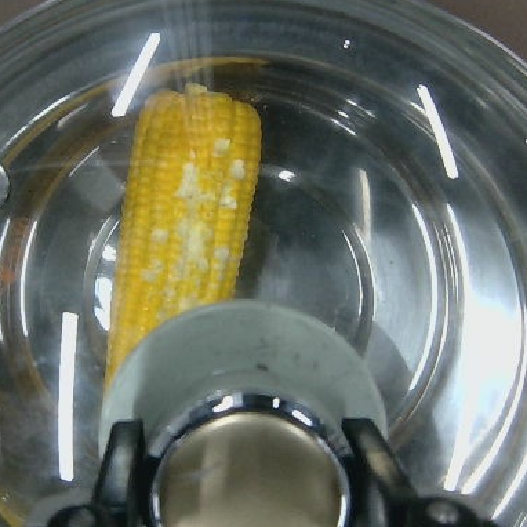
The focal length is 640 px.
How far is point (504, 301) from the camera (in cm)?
22.6
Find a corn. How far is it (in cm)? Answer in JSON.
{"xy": [185, 224], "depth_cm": 23.7}
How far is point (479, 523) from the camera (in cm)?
10.7
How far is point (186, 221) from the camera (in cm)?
23.7
